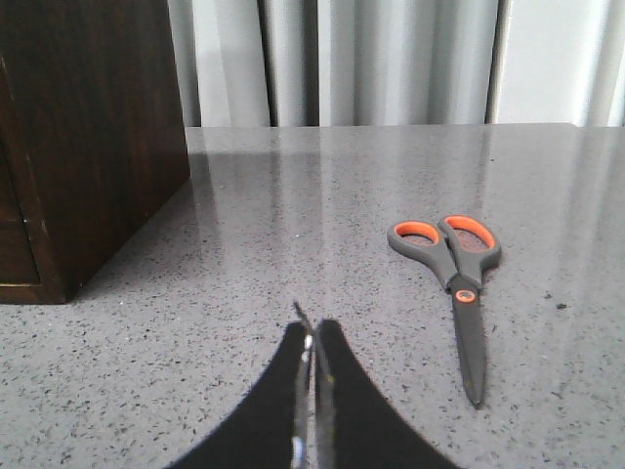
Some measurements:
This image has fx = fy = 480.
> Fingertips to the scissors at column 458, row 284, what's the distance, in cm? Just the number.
19.8
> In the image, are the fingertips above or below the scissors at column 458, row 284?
below
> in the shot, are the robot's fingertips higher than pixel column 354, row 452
yes
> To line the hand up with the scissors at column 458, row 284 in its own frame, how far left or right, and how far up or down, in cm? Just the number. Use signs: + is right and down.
[8.9, 6.7]
